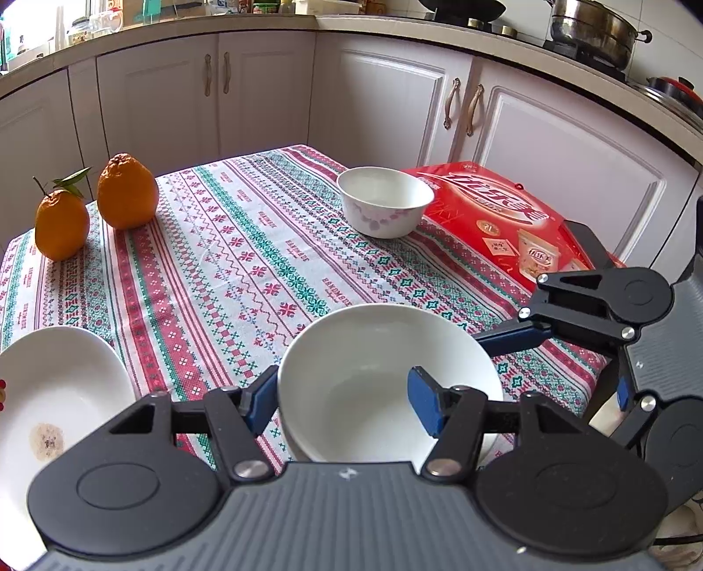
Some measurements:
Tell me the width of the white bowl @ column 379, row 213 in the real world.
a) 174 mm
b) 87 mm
b)
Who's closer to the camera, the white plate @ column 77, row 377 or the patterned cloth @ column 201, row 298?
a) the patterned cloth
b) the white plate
b)
